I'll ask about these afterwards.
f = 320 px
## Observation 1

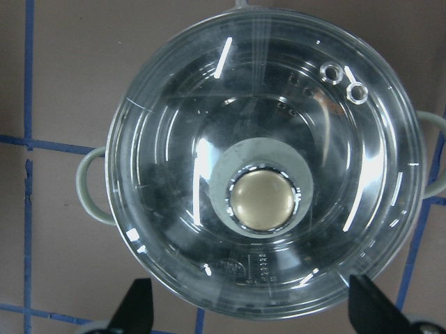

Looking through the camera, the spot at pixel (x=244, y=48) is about 10.0 inches away.
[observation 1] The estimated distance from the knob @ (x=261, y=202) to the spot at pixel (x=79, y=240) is 12.6 inches.
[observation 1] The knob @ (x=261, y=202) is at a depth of 7.5 inches.
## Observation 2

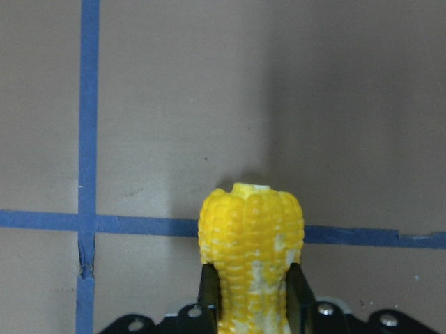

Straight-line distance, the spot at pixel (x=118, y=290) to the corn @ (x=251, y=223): 3.9 inches.
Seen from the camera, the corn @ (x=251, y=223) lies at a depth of 5.3 inches.
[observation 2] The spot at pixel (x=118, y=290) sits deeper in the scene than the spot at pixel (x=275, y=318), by 1.9 inches.
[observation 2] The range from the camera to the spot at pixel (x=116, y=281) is 7.3 inches.
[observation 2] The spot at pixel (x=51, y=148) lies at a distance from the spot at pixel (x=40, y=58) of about 2.0 inches.
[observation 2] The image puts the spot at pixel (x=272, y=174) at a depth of 7.1 inches.
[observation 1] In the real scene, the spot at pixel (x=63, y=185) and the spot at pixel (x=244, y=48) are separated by 11.5 inches, point to point.
